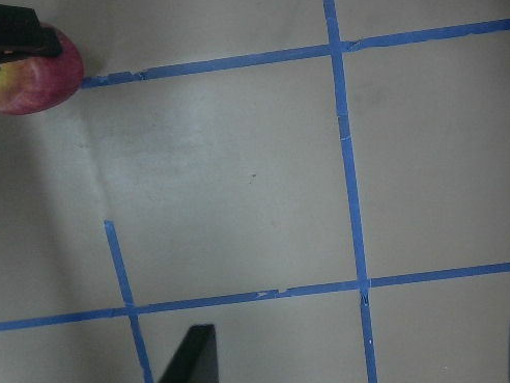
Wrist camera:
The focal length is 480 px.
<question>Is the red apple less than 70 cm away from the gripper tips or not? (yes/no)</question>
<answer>Yes</answer>
